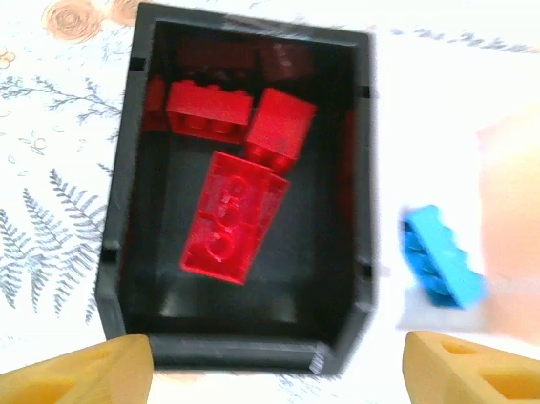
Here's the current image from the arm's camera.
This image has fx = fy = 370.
<question>how far left right up down to get on the red lego seen at (282, 118)
Measure in m.</question>
<answer>Right 0.005 m, then up 0.026 m.</answer>
<question>Forward distance along the gripper's axis, fingertips to the black container seen at (300, 313)? Measure in m.</question>
<answer>About 0.115 m.</answer>
<question>Is the gripper going to be short of the blue lego seen at (437, 261) even after moving 0.2 m in the direction it points? Answer yes or no.</question>
<answer>No.</answer>
<question>Which way, and how far, should the hand shift sideways to be centered on the black container seen at (300, 313)? Measure in m.</question>
<answer>Right 0.017 m.</answer>
<question>Is the blue lego seen at (437, 261) leftward or rightward of the gripper?</question>
<answer>Right.</answer>
